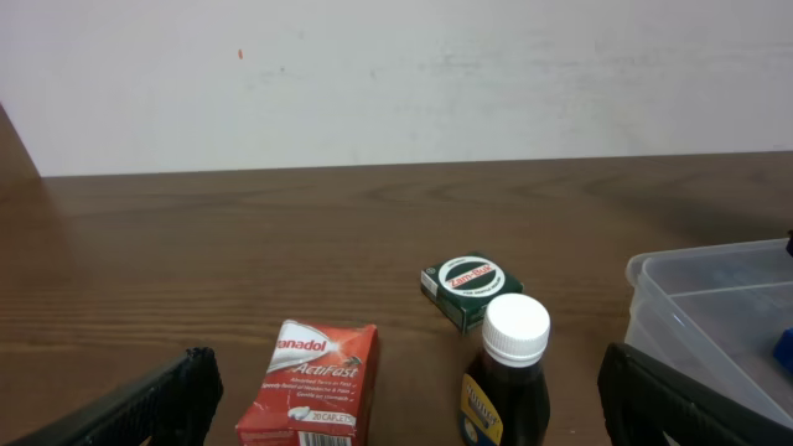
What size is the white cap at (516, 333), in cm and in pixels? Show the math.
Real span: about 3.4 cm
Opposite edges: (516, 294), (516, 367)
Span in the image = 367 - 294 = 73 px
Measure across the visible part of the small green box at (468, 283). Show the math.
Real span: about 6.5 cm
Opposite edges: (441, 310), (492, 261)
Span in the image = sqrt((492 - 441)^2 + (310 - 261)^2) = 71 px
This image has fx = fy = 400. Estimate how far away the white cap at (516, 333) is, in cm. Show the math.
Distance = focal length * real span / span in the image = 400 * 3.4 / 73 = 18.6 cm
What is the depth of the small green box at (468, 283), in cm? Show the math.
Distance = focal length * real span / span in the image = 400 * 6.5 / 71 = 36.6 cm
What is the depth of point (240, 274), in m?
0.406
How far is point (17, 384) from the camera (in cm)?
30.0
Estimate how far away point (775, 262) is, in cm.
27.0
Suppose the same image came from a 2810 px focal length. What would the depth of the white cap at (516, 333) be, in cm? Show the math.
Distance = focal length * real span / span in the image = 2810 * 3.4 / 73 = 130.9 cm
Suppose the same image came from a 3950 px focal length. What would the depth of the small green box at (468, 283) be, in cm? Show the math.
Distance = focal length * real span / span in the image = 3950 * 6.5 / 71 = 361.6 cm
